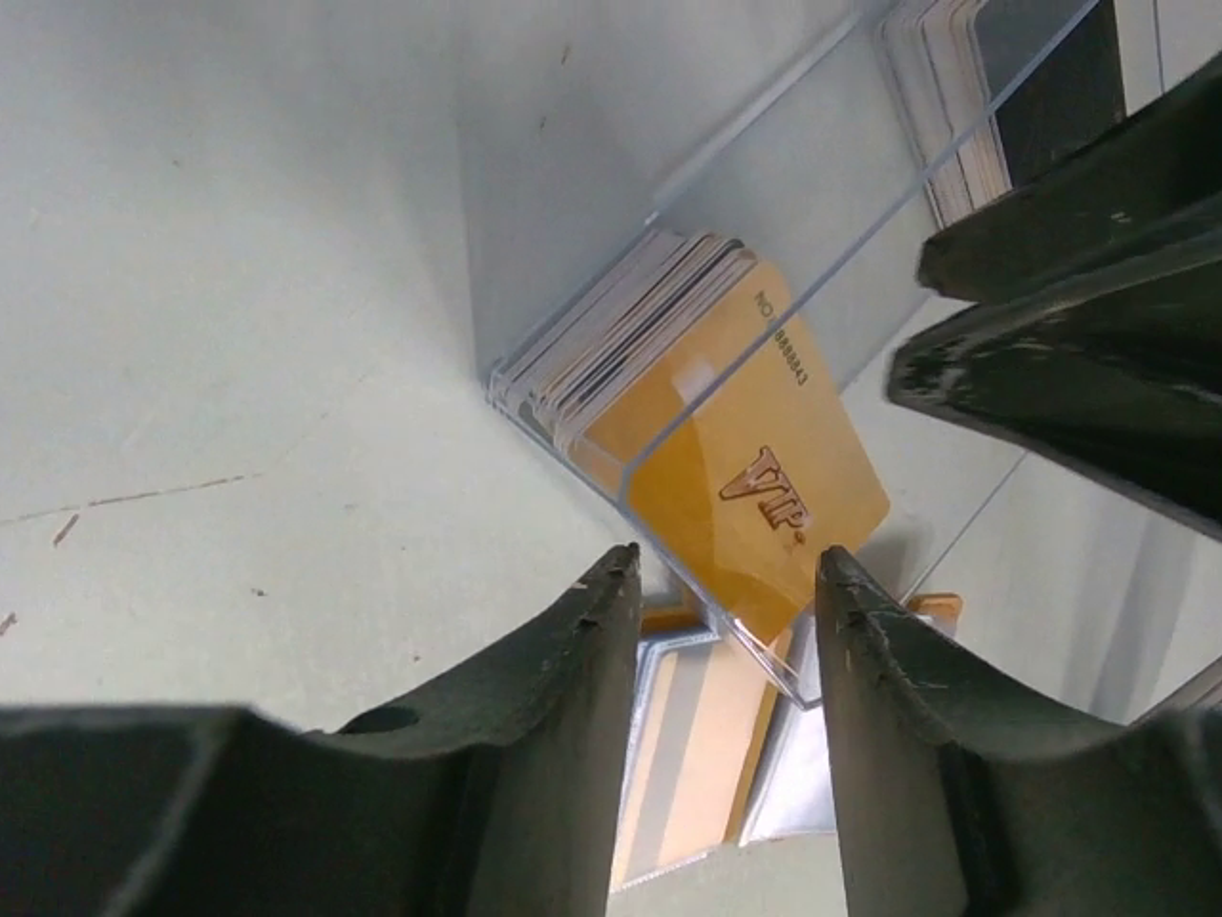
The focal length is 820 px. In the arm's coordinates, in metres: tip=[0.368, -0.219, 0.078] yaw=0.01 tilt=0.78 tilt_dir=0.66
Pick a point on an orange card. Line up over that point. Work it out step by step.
Orange card: at (758, 469)
Going straight down, the gripper lands at: (636, 503)
Gap right in the image: about 0.032 m
Gap up in the image: about -0.001 m
Image right, in the arm's axes = (cos(yaw), sin(yaw)) = (cos(0.01), sin(0.01)) = (1.000, 0.010)
Image up, in the arm's axes = (-sin(yaw), cos(yaw)) = (-0.010, 1.000)
Move = gap right * image right + gap up * image up = 0.032 * (1.000, 0.010) + (-0.001) * (-0.010, 1.000) = (0.032, -0.001) m
Goal = tip + move = (0.368, -0.219) + (0.032, -0.001) = (0.400, -0.220) m
Distance to move = sqrt(0.032^2 + (-0.001)^2) = 0.032 m
Already lined up (within 0.02 m)? 0.032 >= 0.02, so no
